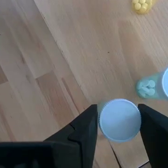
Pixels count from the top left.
1. distance from fingertips to the green bottle at pixel (120, 120) in millimetres? A rough figure will do.
17 mm
